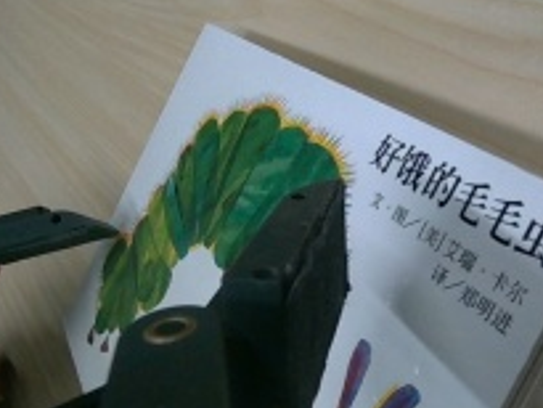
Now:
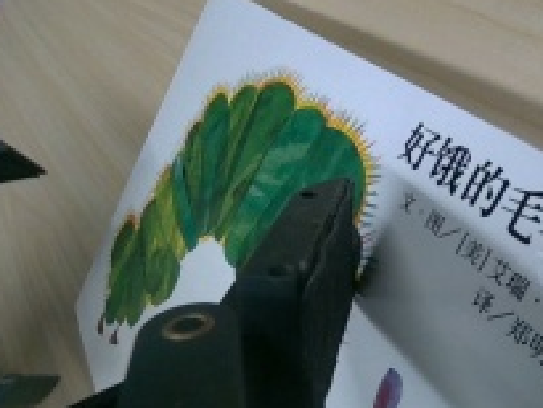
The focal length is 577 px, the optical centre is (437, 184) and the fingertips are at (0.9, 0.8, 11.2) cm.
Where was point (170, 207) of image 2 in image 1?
[163, 222]
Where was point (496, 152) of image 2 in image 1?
[451, 155]
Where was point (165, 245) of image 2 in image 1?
[157, 256]
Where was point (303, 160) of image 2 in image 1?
[286, 171]
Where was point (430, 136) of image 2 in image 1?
[396, 145]
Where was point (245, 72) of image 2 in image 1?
[234, 99]
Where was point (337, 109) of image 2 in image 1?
[317, 127]
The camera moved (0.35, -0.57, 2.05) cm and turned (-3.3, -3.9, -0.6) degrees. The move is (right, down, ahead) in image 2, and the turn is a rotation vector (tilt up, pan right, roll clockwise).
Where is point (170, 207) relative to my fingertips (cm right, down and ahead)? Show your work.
In image 1: (163, 222)
Lens distortion: small
Without the rotation = (163, 222) rotated by (3.3, 3.9, 0.6) degrees = (210, 186)
Disparity in x = 210 - 170 = 40 px
Pixels from centre = 210 - 437 = -227 px
Depth = (focal length × move right - pixels from centre × move ahead) / disparity = (577 × 0.35 - (-227) × 2.05) / 40 = (201.95 - (-465.35)) / 40 = 667.3 / 40 = 16.7 cm
Right of the camera = (x - centre x) × depth / focal length = (170 - 437) × 16.7 / 577 = -7.7 cm
Down from the camera = (y - centre y) × depth / focal length = (207 - 184) × 16.7 / 577 = 0.7 cm
Offset = (right, down, depth) - fingertips = (-7.7, 0.7, 16.7) - (0.9, 0.8, 11.2) = (-8.6, -0.1, 5.5) cm
Is that point where the fingertips would close? no
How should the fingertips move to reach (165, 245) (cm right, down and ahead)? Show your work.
In image 1: (157, 256)
Lens distortion: small
Without the rotation = (157, 256) rotated by (3.3, 3.9, 0.6) degrees = (205, 218)
Disparity in x = 205 - 165 = 40 px
Pixels from centre = 205 - 437 = -232 px
Depth = (focal length × move right - pixels from centre × move ahead) / disparity = (577 × 0.35 - (-232) × 2.05) / 40 = (201.95 - (-475.6)) / 40 = 677.55 / 40 = 16.9 cm
Right of the camera = (x - centre x) × depth / focal length = (165 - 437) × 16.9 / 577 = -8.0 cm
Down from the camera = (y - centre y) × depth / focal length = (245 - 184) × 16.9 / 577 = 1.8 cm
Offset = (right, down, depth) - fingertips = (-8.0, 1.8, 16.9) - (0.9, 0.8, 11.2) = (-8.9, 1.0, 5.7) cm
Is that point where the fingertips would close? no
